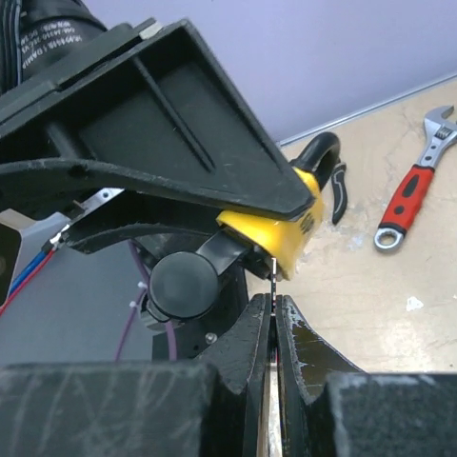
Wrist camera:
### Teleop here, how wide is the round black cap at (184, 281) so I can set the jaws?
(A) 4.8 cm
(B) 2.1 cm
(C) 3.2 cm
(B)

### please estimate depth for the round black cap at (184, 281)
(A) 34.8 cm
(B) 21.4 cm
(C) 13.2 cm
(C)

